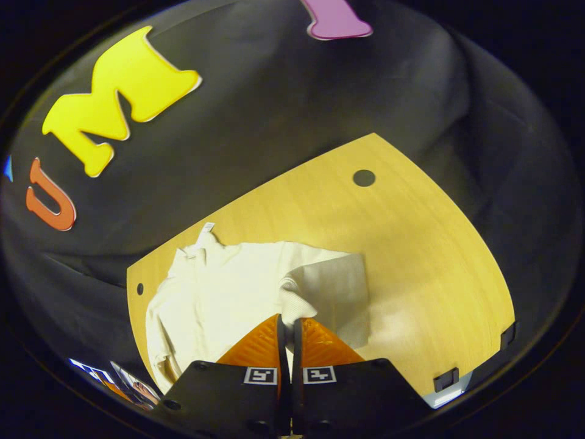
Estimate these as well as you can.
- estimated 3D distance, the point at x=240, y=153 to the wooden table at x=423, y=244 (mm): 460
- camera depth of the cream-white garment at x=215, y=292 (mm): 403
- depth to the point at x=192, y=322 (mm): 382
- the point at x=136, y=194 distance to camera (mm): 396
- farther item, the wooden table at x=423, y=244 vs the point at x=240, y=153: point at x=240, y=153
